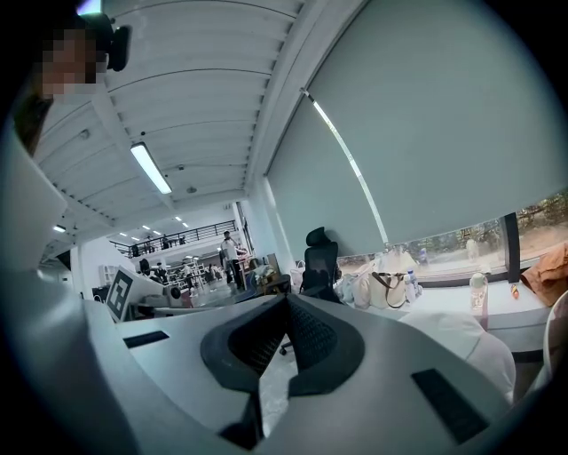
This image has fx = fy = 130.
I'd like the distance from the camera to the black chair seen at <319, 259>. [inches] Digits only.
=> 52.1
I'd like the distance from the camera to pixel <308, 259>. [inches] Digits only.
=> 59.2
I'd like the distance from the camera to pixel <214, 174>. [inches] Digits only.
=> 96.8
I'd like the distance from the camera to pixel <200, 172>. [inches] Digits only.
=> 88.1
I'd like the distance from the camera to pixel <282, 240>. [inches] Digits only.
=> 97.3
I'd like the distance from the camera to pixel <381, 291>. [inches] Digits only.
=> 30.9
